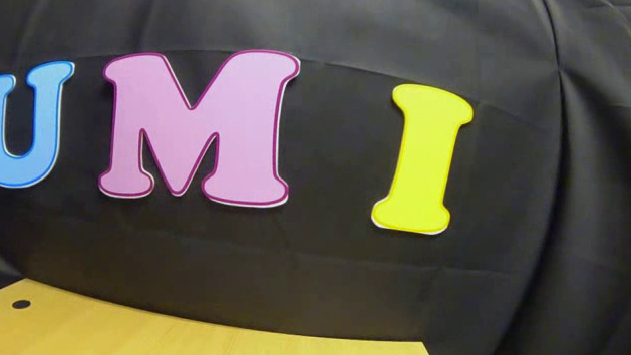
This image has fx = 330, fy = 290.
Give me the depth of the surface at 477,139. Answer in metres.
Around 0.548 metres
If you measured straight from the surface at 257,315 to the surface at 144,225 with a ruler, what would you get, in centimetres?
Around 31.0 centimetres
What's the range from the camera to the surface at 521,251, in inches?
Around 22.3 inches
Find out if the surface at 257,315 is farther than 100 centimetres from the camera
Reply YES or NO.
NO
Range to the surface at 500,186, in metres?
Around 0.556 metres
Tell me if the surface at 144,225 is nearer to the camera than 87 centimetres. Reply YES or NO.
YES
